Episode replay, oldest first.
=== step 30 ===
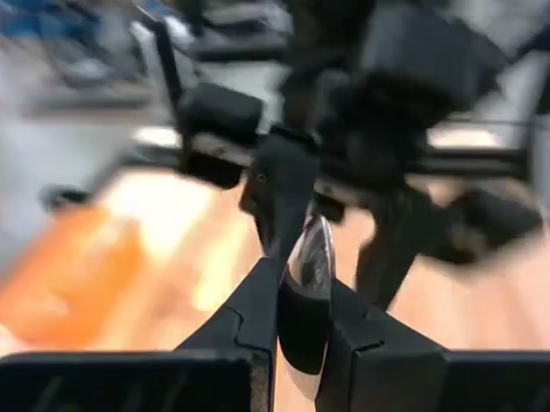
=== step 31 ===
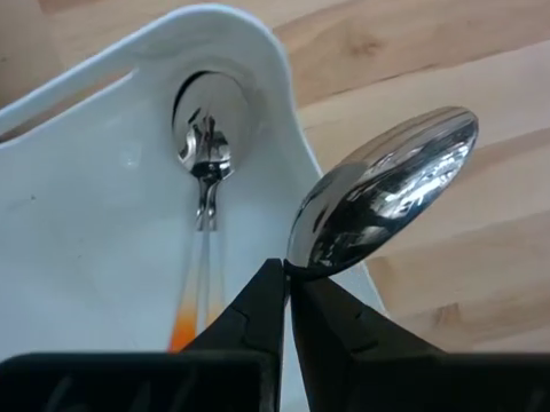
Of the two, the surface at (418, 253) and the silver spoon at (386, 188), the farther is the surface at (418, 253).
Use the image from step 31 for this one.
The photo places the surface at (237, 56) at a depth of 17.1 cm.
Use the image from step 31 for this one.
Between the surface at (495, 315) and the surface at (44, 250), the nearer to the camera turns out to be the surface at (44, 250).
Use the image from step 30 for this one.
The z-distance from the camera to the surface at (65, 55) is 430.8 cm.
